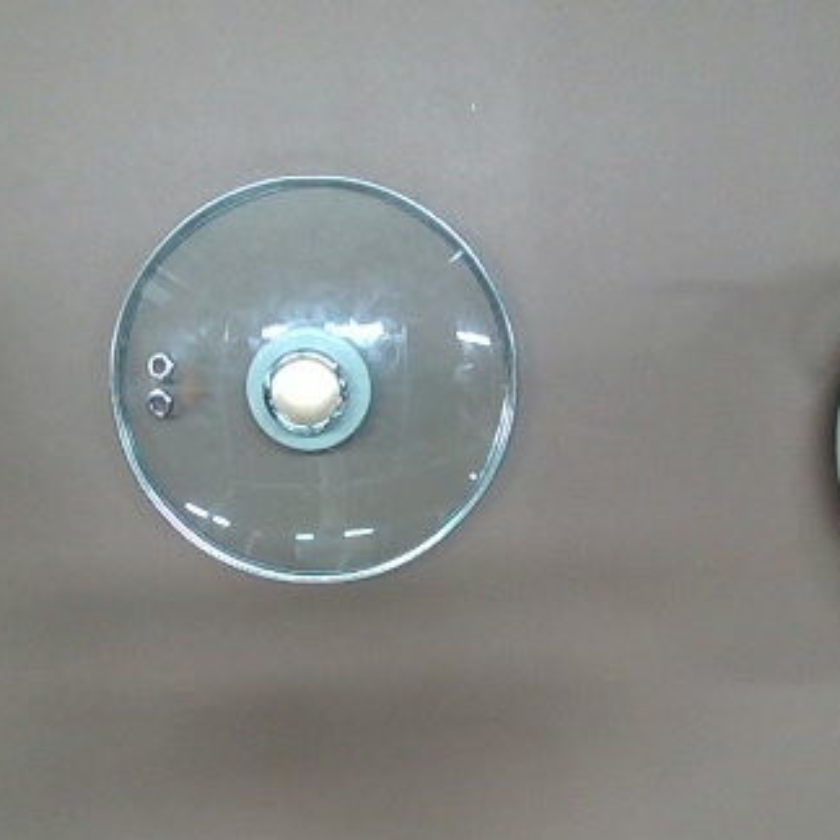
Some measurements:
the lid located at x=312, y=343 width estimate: 0.24 m
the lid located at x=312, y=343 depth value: 0.57 m
